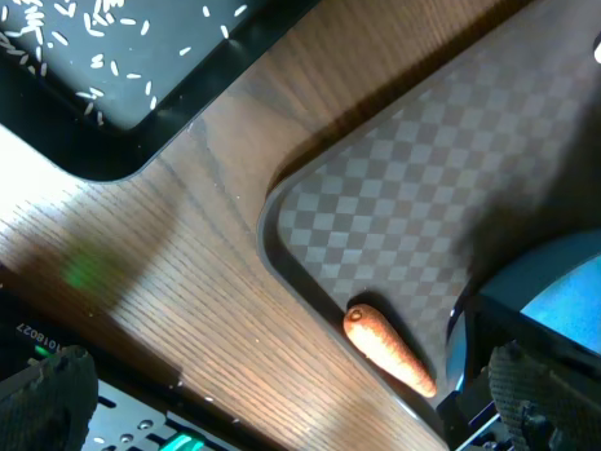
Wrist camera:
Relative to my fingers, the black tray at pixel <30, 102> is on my left.
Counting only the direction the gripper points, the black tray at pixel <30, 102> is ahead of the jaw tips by 4.6 in.
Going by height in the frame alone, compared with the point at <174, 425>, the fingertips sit higher.
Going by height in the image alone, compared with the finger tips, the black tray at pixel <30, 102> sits higher.
